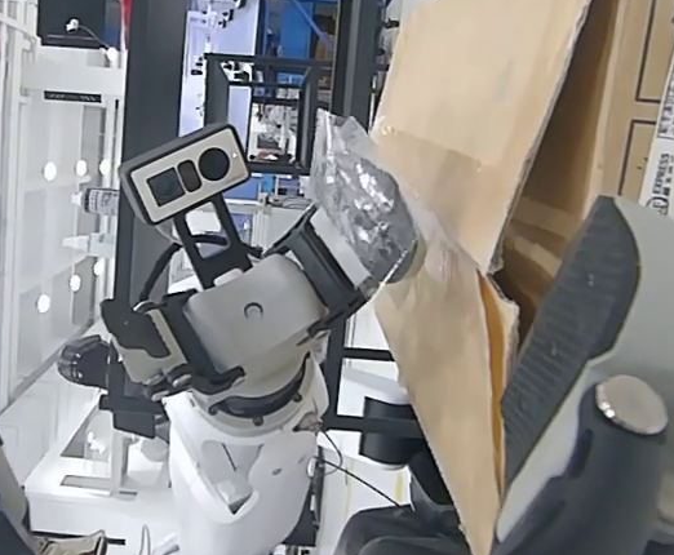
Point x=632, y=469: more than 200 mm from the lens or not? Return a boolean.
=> false
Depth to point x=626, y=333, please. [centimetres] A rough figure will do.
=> Looking through the camera, point x=626, y=333 is about 8 cm away.
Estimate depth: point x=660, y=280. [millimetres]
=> Point x=660, y=280 is at a depth of 85 mm.
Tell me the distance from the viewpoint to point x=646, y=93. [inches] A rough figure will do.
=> The depth of point x=646, y=93 is 7 in.
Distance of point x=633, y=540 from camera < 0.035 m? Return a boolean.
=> false
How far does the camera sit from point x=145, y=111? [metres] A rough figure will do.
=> Looking through the camera, point x=145, y=111 is about 0.89 m away.
